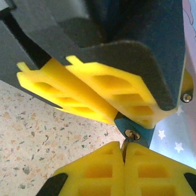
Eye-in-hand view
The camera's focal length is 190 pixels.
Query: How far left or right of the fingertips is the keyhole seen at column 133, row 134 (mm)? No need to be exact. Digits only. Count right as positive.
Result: 4
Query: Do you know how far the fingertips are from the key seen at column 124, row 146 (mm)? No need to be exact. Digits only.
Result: 9
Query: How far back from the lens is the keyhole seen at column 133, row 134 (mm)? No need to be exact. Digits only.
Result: 93
